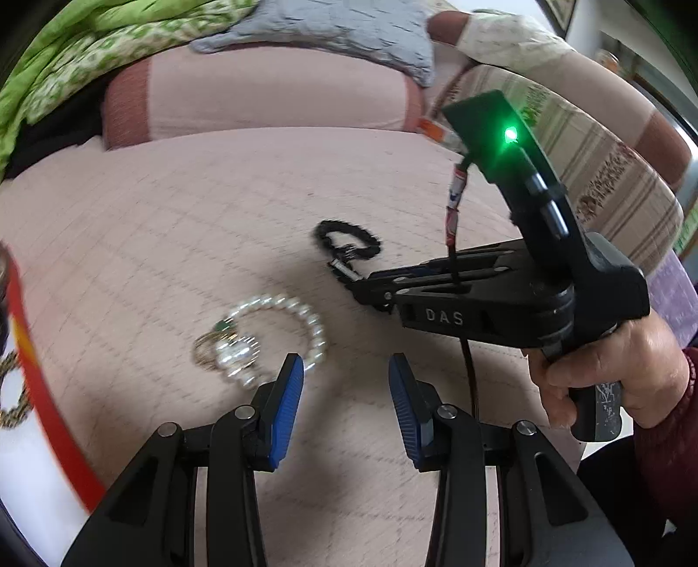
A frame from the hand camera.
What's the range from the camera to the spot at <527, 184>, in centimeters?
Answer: 7.8 centimeters
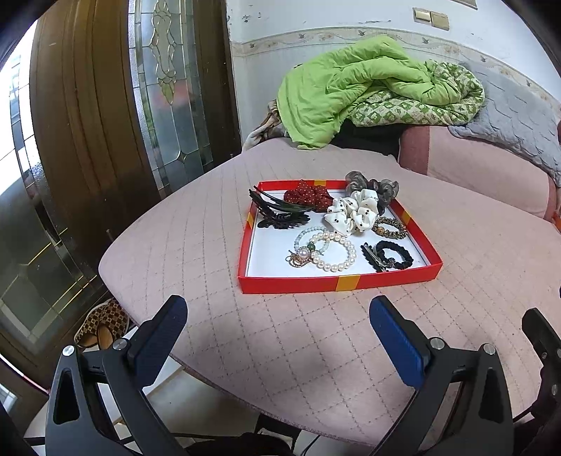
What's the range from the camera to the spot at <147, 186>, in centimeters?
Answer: 74.9 centimeters
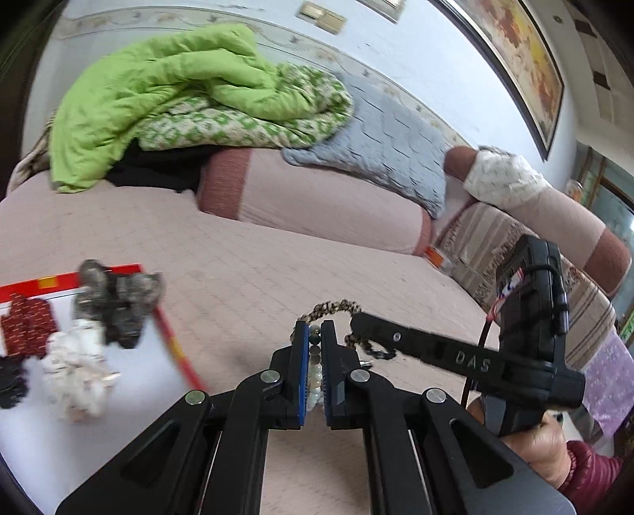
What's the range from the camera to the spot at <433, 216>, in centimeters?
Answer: 88.0 centimeters
